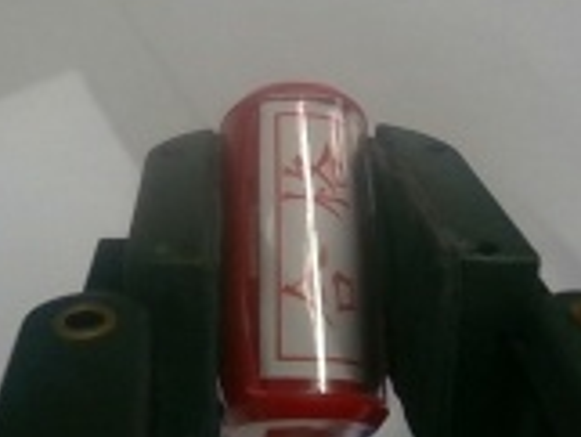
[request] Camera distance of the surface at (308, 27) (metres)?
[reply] 0.266 m
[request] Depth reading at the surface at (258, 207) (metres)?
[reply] 0.091 m
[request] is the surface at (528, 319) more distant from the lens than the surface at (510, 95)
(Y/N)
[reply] N
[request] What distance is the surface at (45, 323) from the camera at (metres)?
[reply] 0.069 m
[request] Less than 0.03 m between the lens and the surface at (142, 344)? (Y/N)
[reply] N
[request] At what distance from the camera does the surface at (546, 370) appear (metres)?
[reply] 0.070 m
